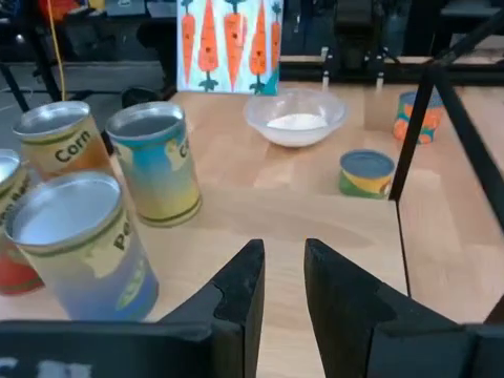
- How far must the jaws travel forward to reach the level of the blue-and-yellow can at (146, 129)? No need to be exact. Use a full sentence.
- In the gripper's forward direction, the gap from the tips to the blue-and-yellow can at (146, 129) measures 20 cm.
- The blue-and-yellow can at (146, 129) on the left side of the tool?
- yes
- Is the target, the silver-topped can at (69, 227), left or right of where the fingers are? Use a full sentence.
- To bring the tool in line with the silver-topped can at (69, 227), nudge it left.
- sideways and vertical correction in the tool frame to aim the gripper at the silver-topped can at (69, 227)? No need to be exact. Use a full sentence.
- The sideways and vertical offset from the gripper's axis to the silver-topped can at (69, 227) is 12 cm to the left and 3 cm down.
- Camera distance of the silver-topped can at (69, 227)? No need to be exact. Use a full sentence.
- Looking through the camera, the silver-topped can at (69, 227) is about 20 cm away.
